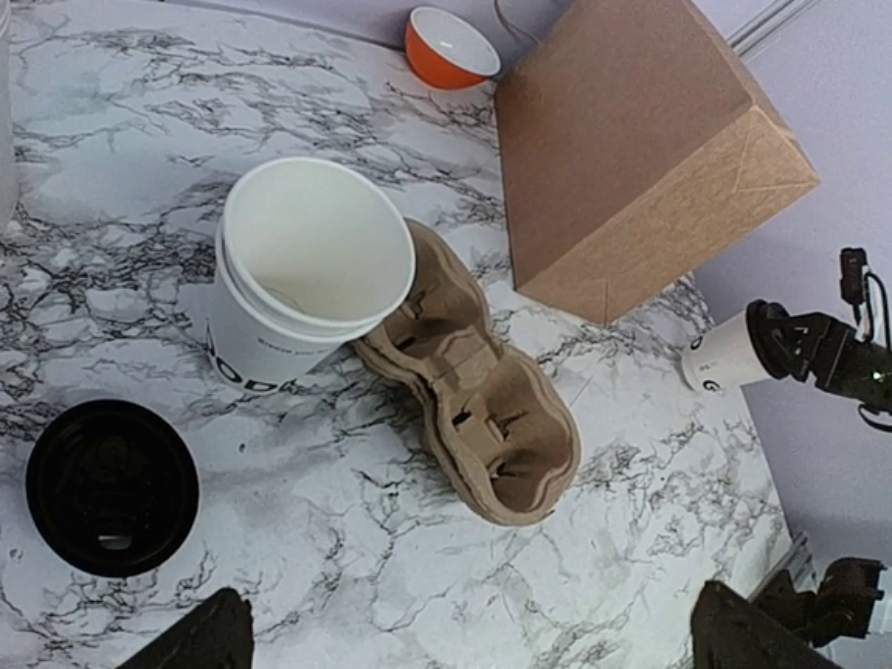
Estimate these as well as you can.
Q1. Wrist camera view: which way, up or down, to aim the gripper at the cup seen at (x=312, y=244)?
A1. Up

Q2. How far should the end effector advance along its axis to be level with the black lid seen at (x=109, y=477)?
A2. About 11.2 centimetres

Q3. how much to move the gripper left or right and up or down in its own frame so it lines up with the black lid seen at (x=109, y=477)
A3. Left: 18.6 centimetres; down: 6.6 centimetres

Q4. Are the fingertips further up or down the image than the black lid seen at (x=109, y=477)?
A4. Down

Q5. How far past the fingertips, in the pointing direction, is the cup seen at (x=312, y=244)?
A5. About 18.8 centimetres

